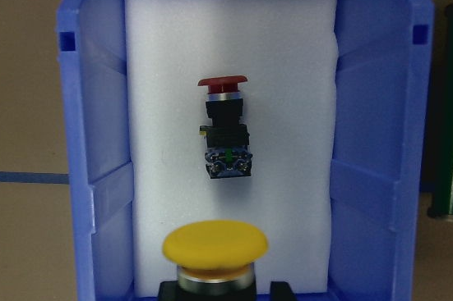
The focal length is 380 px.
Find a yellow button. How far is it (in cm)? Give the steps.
Location: (217, 244)
Edge pixels: (164, 244), (267, 244)
Span in pixels = 267 − 164 = 103 px
True span ≈ 3.9 cm
Distance = focal length × true span / span in pixels = 380 × 3.9 / 103 = 14.4 cm
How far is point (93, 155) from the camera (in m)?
0.233
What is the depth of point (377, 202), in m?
0.239
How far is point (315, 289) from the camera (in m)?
0.337
